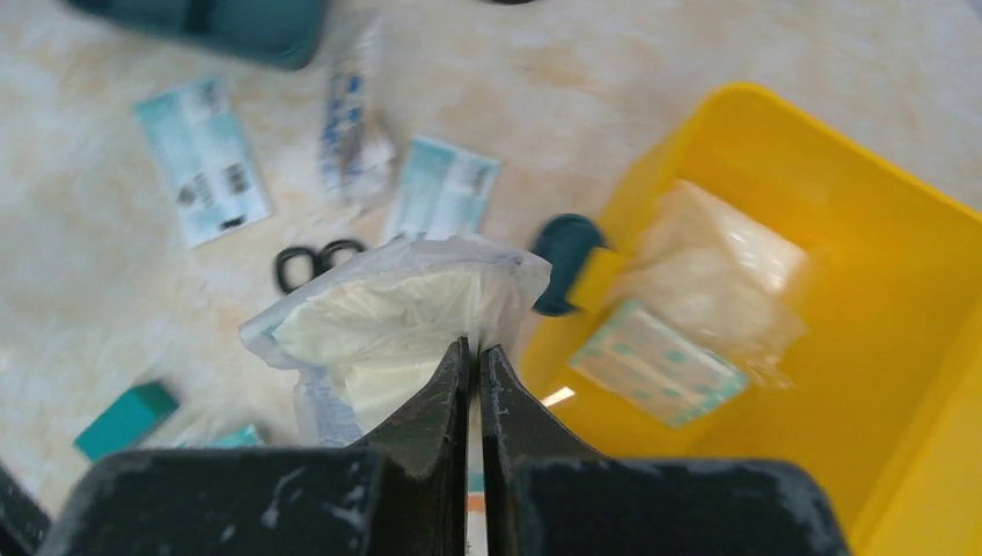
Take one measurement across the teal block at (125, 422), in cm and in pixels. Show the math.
Physical size: about 2.9 cm
Opposite edges: (110, 405), (141, 439)
Size in pixels = sqrt((141 - 110)^2 + (439 - 405)^2) = 46 px
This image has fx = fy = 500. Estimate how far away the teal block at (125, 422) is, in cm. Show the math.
Distance = focal length * physical size / size in pixels = 500 * 2.9 / 46 = 31.5 cm
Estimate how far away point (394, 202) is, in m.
0.33
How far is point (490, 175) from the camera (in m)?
0.34
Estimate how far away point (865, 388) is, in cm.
24.9
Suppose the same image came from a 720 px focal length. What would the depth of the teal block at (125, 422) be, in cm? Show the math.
Distance = focal length * physical size / size in pixels = 720 * 2.9 / 46 = 45.4 cm
